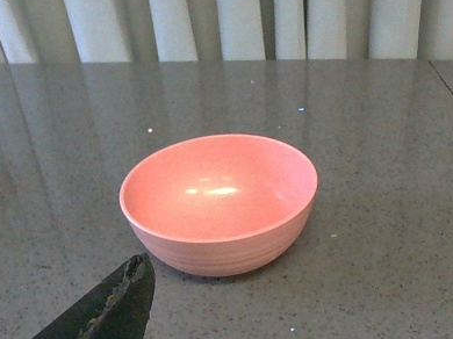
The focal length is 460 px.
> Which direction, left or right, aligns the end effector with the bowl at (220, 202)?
Left.
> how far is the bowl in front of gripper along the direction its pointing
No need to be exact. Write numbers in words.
Ten inches.
